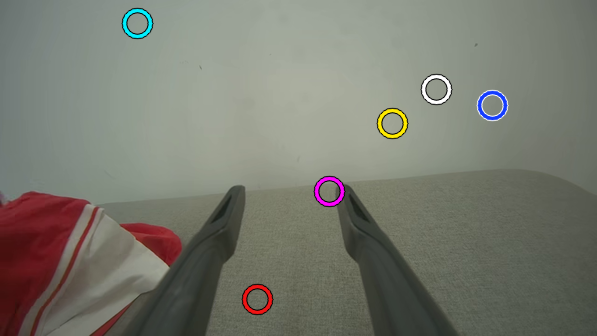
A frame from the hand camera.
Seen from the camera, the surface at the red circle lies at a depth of 8.1 inches.
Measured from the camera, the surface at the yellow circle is 18.7 inches away.
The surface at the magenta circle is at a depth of 14.8 inches.
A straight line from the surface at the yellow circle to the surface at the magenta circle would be 8.7 inches long.
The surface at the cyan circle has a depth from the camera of 18.3 inches.
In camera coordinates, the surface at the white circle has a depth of 17.2 inches.
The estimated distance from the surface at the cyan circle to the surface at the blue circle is 28.9 inches.
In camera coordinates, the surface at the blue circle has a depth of 17.0 inches.
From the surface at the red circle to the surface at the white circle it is 18.5 inches.
